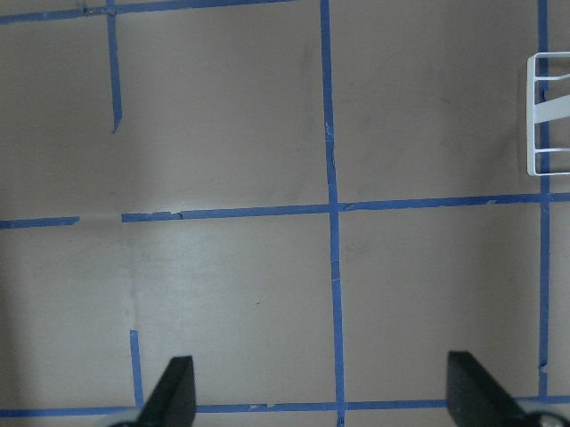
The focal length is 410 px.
* **range to the point at 430,359:** 19.4 in
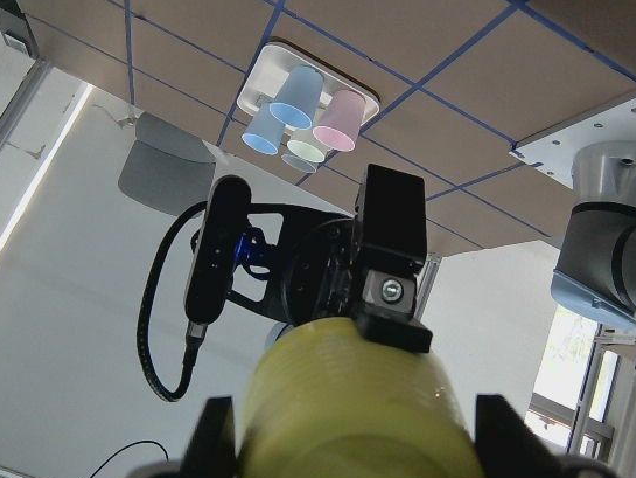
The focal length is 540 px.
* **range to the point at 619,267:** 27.0 in
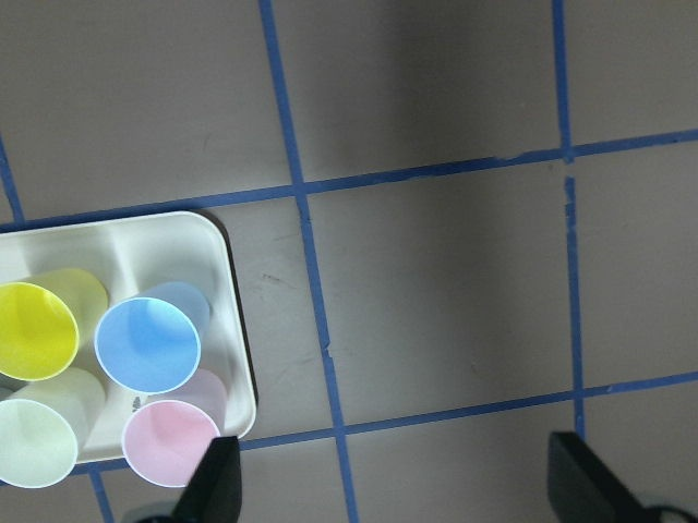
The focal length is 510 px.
* **range to the point at 263,469:** 20.2 in
